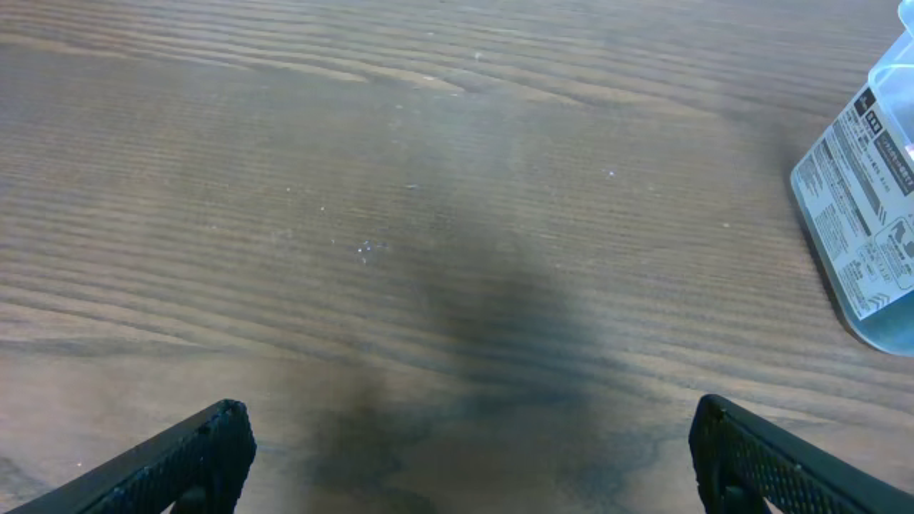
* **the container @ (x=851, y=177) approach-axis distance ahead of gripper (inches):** 5
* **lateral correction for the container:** right
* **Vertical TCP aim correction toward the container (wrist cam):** up
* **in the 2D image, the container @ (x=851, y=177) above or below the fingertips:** above
